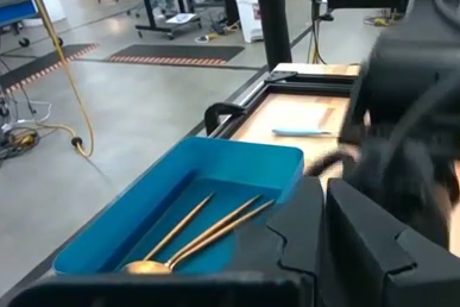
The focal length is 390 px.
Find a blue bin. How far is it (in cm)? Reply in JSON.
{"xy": [241, 170], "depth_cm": 55.6}
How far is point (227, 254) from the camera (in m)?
0.45
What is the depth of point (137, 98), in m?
3.03
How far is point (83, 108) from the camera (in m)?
2.85
